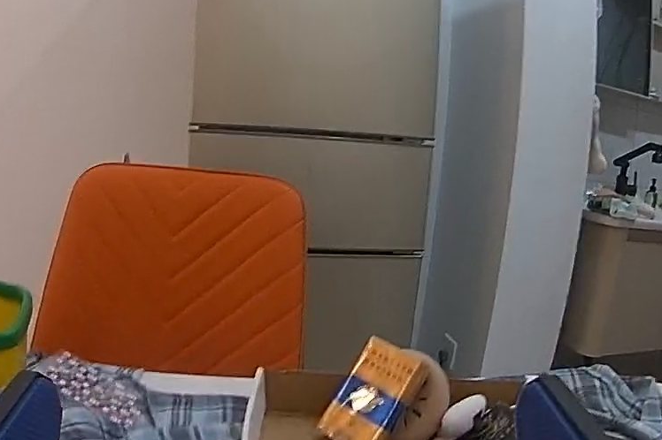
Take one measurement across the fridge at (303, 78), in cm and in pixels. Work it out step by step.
True size ≈ 50.8 cm
Edges: (194, 72), (435, 87)
Apparent size = √((435 - 194)² + (87 - 72)²) = 241 px
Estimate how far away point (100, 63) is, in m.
1.496
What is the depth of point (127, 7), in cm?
147.6
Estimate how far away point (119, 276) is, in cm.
71.6
